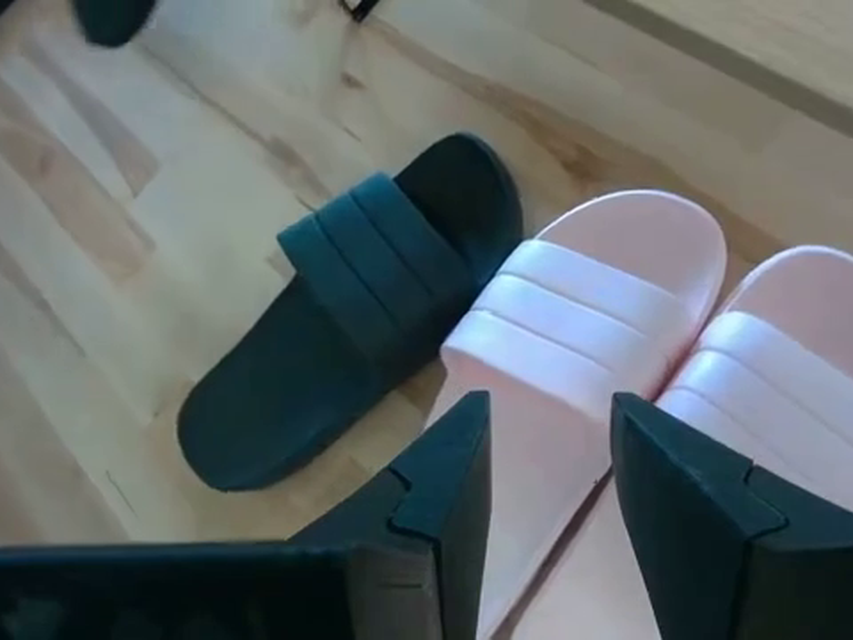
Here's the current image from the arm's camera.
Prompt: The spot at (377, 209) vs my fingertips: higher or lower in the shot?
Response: Higher

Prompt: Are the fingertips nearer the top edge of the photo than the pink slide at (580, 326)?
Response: No

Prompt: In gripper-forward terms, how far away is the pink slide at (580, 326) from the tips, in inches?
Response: ~5.6 inches

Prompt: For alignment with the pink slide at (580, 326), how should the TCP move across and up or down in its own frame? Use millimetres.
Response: Right by 20 millimetres, down by 37 millimetres

